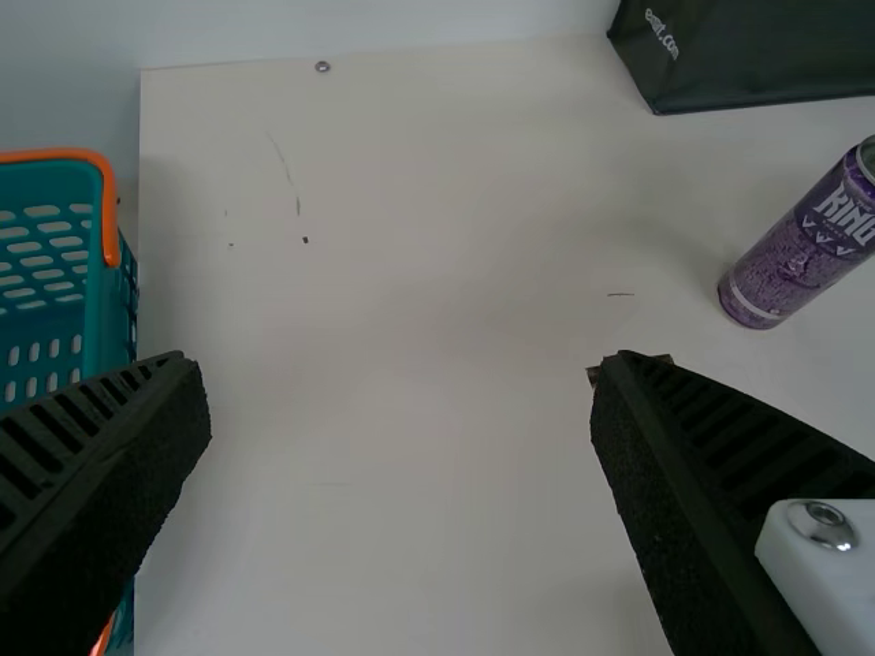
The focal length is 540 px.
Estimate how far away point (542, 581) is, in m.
0.325
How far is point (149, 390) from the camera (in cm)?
9.9
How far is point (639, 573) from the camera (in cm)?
33.2
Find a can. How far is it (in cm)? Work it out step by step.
Pixel: (804, 254)
Opposite edges: (788, 212), (847, 272)
Apparent size = sqrt((847 - 788)**2 + (272 - 212)**2) = 84 px
Physical size ~ 5.3 cm
Depth = focal length * physical size / apparent size = 540 * 5.3 / 84 = 34.1 cm
